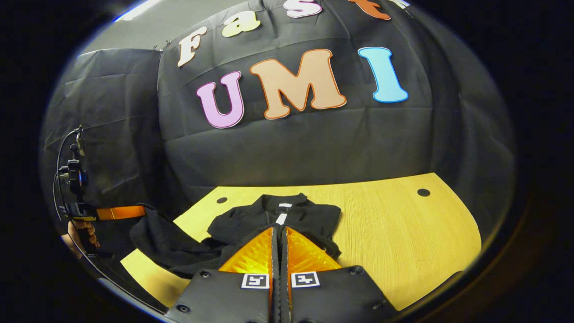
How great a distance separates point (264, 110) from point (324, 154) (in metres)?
0.338

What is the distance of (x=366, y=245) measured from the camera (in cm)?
31.2

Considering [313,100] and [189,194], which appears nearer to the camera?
[313,100]

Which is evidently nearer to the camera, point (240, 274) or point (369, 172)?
point (240, 274)

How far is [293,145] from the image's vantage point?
0.719 meters

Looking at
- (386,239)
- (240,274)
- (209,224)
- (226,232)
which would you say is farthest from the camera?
(209,224)

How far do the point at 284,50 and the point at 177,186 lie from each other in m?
1.261

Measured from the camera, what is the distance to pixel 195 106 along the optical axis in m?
0.786

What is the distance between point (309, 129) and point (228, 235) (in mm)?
547

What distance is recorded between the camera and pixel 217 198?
29.44 inches

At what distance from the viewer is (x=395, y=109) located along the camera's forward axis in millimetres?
534

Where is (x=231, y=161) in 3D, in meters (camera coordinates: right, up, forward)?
(-0.297, 0.007, 0.840)

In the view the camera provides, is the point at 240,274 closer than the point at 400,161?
Yes

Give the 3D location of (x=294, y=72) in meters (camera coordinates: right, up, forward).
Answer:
(0.037, 0.418, 0.587)

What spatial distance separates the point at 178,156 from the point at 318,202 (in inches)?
37.68

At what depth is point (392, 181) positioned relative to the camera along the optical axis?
59.3cm

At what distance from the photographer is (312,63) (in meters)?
0.555

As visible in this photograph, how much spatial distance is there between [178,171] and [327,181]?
3.284 feet

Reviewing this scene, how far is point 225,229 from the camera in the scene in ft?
1.538

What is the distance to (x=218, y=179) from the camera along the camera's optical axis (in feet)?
2.998

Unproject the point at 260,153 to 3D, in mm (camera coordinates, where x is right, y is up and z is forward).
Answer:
(-126, 45, 777)

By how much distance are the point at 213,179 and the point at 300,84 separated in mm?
769

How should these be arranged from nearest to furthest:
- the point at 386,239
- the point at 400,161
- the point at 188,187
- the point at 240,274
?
1. the point at 240,274
2. the point at 386,239
3. the point at 400,161
4. the point at 188,187
